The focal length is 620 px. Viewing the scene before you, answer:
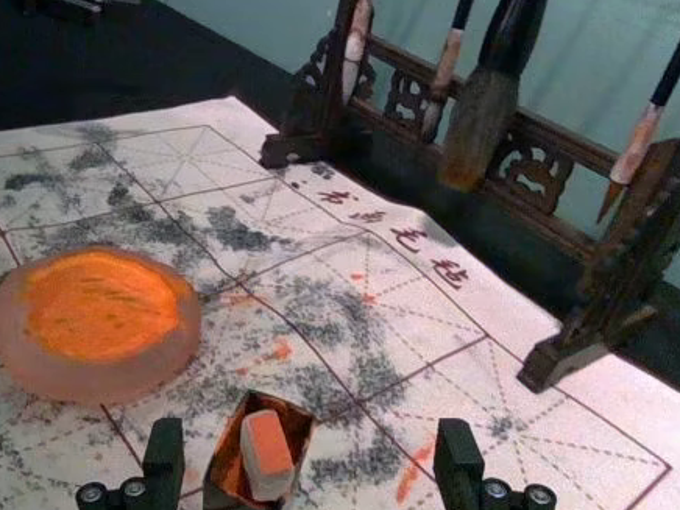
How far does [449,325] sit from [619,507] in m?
0.115

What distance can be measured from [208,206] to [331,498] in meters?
0.221

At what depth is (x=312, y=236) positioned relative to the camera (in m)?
0.389

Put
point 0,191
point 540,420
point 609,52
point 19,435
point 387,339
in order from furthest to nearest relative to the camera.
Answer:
point 609,52
point 0,191
point 387,339
point 540,420
point 19,435

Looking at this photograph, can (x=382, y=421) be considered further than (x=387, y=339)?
No

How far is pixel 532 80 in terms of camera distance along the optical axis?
0.467 m

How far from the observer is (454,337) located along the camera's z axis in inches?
13.09

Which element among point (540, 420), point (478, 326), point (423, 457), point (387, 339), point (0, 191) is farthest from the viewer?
point (0, 191)

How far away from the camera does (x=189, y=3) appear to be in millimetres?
781

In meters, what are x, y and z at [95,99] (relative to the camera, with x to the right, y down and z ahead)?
(-0.211, -0.135, 0.512)

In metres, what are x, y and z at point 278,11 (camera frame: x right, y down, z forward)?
(-0.066, -0.262, 0.650)

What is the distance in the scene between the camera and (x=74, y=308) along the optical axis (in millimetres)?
278

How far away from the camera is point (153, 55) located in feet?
2.071

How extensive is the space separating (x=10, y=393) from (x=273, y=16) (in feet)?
1.724

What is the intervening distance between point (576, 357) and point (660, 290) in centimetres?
13.6

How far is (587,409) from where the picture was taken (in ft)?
1.013

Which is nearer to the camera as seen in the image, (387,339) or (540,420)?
(540,420)

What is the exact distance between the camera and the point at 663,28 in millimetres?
398

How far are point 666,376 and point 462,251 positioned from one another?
13.0 centimetres

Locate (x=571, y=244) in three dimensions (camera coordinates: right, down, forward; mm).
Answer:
(120, -6, 332)

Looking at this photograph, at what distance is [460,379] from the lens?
0.308 m
